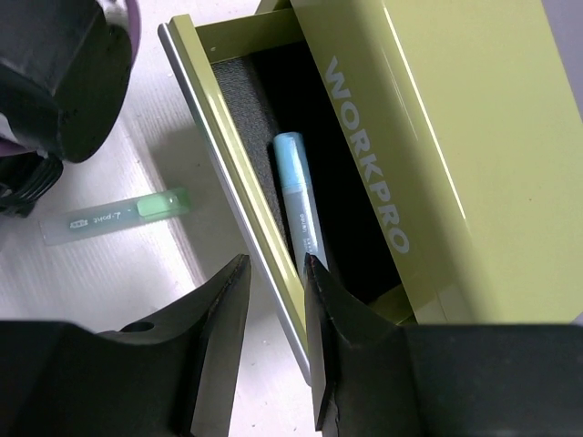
(1) From the camera, how far is the boxy yellow-green metal chest located at [474, 137]? No need to be exact.
Solution: Maybe 20 cm.
(2) I want to know how far the open drawer located at [223, 127] is from the camera. No need to be exact.
Solution: Roughly 21 cm from the viewpoint.
(3) Camera-to-spot at pixel [211, 52] range? No need to be exact.
Solution: The spot at pixel [211, 52] sits about 25 cm away.
(4) is the spot at pixel [117, 143] more distant from the lens than the spot at pixel [322, 269]
(Y/N)
Solution: Y.
(5) Calculate the distance from the open drawer located at [223, 127] to the boxy yellow-green metal chest located at [474, 137]. No need to be exact.
Solution: 14 cm
